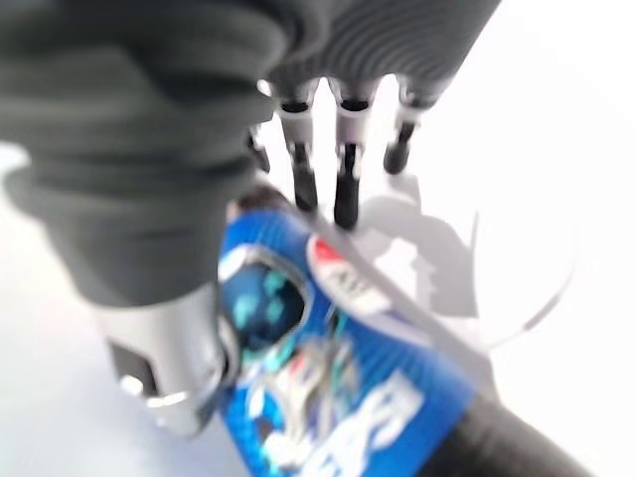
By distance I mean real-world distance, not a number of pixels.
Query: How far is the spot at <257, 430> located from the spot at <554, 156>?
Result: 19 centimeters
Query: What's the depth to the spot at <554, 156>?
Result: 17 centimeters
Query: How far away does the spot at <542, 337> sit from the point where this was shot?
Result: 15 centimeters
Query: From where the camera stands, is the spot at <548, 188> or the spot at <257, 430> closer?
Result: the spot at <257, 430>
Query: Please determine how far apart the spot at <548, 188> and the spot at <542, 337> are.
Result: 8 centimeters
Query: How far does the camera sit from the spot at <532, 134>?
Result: 17 centimeters
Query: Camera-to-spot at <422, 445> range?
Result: 8 centimeters
